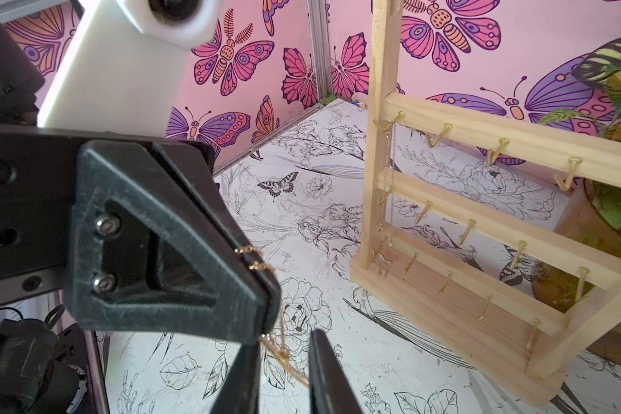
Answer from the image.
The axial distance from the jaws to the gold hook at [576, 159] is 117 millimetres.
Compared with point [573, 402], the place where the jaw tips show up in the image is higher.
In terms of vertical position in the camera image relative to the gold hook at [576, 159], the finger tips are further down.
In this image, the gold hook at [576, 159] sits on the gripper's right.
